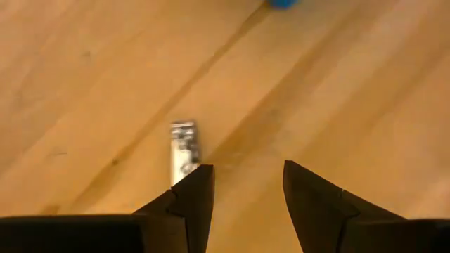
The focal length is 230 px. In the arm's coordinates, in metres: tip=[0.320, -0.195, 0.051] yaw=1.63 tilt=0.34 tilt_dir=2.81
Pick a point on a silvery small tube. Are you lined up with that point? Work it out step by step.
Silvery small tube: at (184, 148)
Where the gripper would land: (230, 152)
Error right in the image ≈ -0.034 m
Error up in the image ≈ 0.003 m
Image right, in the arm's axes = (cos(yaw), sin(yaw)) = (cos(1.63), sin(1.63)) = (-0.059, 0.998)
Image up, in the arm's axes = (-sin(yaw), cos(yaw)) = (-0.998, -0.059)
Move = error right × image right + error up × image up = -0.034 × (-0.059, 0.998) + 0.003 × (-0.998, -0.059) = (-0.001, -0.034) m
Goal = tip + move = (0.320, -0.195) + (-0.001, -0.034) = (0.319, -0.229) m
Length of the move = √((-0.001)² + (-0.034)²) = 0.034 m
Lined up (within 0.02 m)? 0.034 ≥ 0.02, so no
